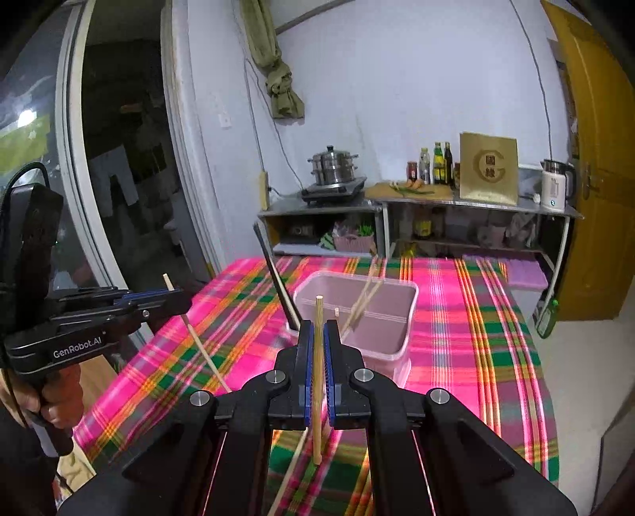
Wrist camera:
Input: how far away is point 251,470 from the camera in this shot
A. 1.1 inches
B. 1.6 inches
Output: B.
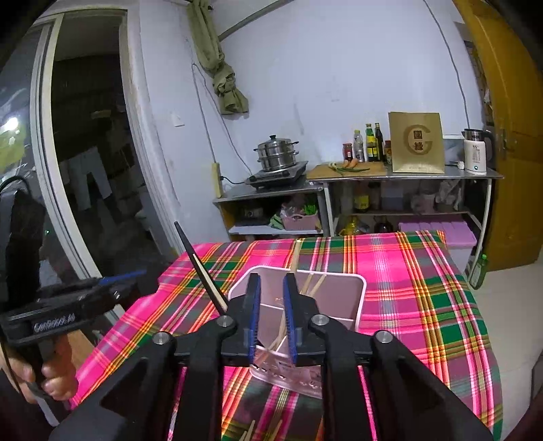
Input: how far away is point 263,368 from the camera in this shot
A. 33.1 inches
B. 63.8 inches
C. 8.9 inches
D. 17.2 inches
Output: C.
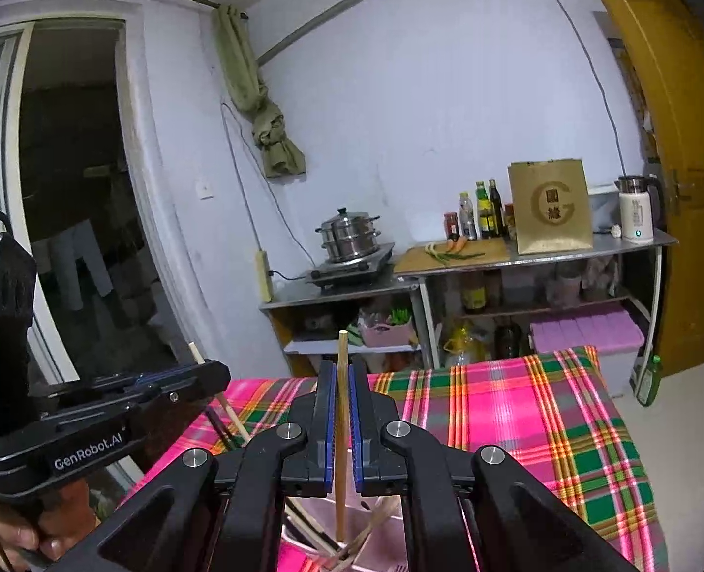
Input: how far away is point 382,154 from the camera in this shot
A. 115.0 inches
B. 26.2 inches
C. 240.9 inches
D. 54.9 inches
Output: D.
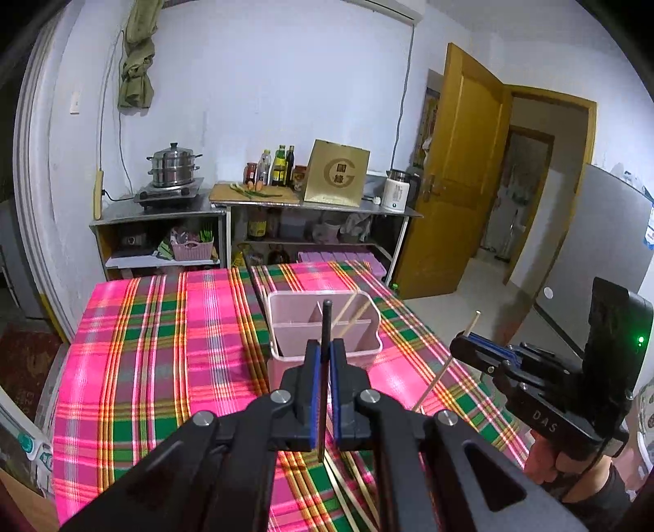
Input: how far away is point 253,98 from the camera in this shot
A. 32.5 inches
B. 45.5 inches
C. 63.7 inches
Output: B.
